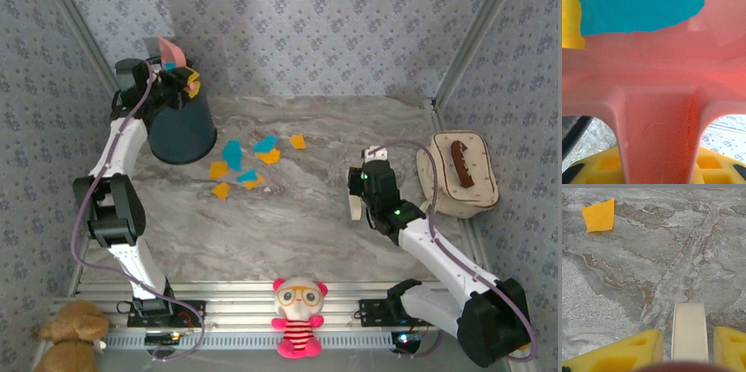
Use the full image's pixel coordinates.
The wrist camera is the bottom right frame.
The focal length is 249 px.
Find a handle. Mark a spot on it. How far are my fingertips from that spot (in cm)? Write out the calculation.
Where the fingertips would meet: pixel (688, 339), depth ≈ 9.3 cm
Handle: pixel (689, 316), depth ≈ 10.0 cm
Ahead = object depth - fingertip depth = 10.0 - 9.3 = 0.7 cm
Right of the fingertips ≈ 0.1 cm
Down from the fingertips ≈ -0.7 cm
Total distance = √(ahead² + right² + down²) = √(0.7² + 0.1² + (-0.7)²) = 1.0 cm
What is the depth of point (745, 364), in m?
0.07
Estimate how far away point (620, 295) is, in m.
0.30
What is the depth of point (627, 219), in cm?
36.9
